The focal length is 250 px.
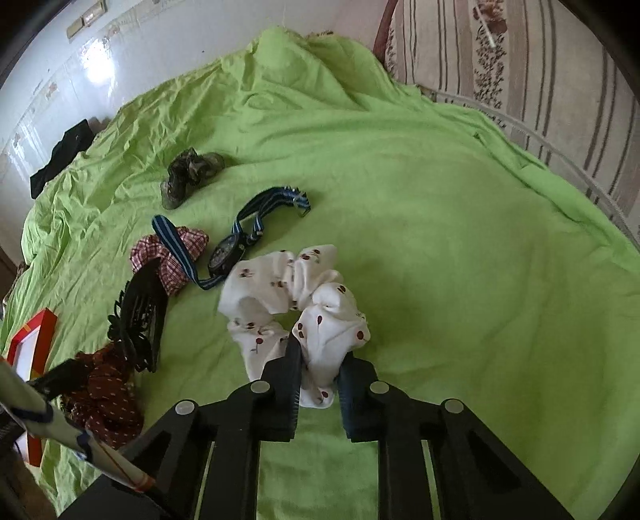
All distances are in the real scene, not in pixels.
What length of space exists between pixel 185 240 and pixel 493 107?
15.00 inches

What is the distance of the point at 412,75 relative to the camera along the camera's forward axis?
0.287m

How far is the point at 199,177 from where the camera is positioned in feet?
0.972

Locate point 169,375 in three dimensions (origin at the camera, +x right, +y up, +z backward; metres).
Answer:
(-0.106, -0.071, -0.145)

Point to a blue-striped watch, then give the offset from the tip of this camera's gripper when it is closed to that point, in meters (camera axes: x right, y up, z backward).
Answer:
[228, 252], offset (-0.070, 0.055, -0.056)

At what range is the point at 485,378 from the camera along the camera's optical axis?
0.099m

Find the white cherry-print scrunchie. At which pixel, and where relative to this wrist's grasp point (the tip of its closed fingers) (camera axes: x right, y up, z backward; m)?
[280,280], offset (-0.019, 0.034, 0.003)

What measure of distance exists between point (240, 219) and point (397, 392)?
7.56 inches

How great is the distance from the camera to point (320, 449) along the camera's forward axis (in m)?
0.101

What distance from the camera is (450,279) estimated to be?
13.8 centimetres

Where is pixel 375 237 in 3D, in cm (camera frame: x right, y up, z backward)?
(4.3, 2.8, -17.2)

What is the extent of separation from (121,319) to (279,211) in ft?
0.565

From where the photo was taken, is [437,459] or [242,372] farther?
[242,372]

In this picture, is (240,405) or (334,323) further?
(334,323)

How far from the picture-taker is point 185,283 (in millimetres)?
193

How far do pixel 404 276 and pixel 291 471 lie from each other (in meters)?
0.132

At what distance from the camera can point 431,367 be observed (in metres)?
0.113

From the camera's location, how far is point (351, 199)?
0.204 metres

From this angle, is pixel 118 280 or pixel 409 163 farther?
pixel 118 280
